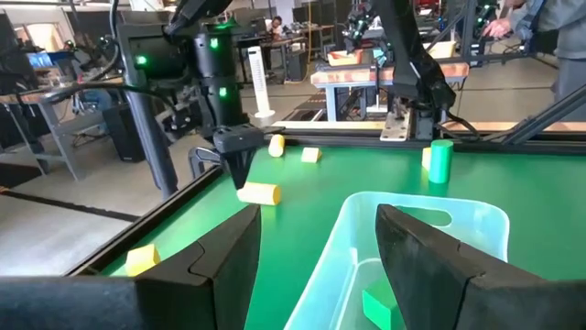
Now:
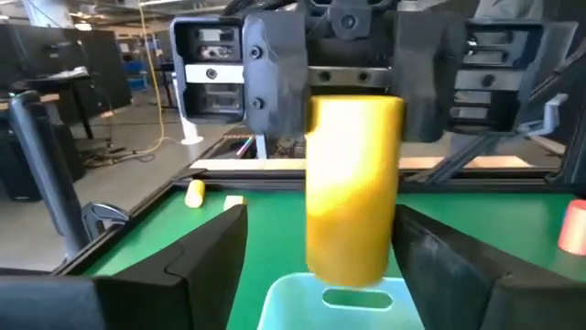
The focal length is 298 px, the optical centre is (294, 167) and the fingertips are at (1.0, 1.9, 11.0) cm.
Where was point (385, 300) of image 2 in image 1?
[445, 218]
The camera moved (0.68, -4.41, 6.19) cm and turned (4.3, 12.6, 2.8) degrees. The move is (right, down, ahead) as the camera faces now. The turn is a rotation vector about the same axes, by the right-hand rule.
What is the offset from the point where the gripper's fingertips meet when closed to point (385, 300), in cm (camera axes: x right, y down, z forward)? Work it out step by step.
Match in image 1: (445, 218)
Lens distortion: small
With the camera's turn undone = (445, 218) rotated by (-4.3, -12.6, -2.8) degrees = (374, 231)
Parallax in y = 231 - 300 = -69 px
Pixels from centre = 231 - 167 = 64 px
Depth = (focal length * move down - pixels from centre * move ahead) / parallax = (298 * (-4.41) - 64 * 6.19) / (-69) = (-1314.18 - 396.16) / (-69) = -1710.34 / (-69) = 24.8 cm
Right of the camera = (x - centre x) * depth / focal length = (385 - 294) * 24.8 / 298 = 7.6 cm
Down from the camera = (y - centre y) * depth / focal length = (300 - 167) * 24.8 / 298 = 11.1 cm
From the fingertips = (right, down, depth) - fingertips = (7.6, 11.1, 24.8) - (1.0, 1.9, 11.0) = (6.6, 9.2, 13.8) cm
If I closed now, would that point be between the fingertips? no
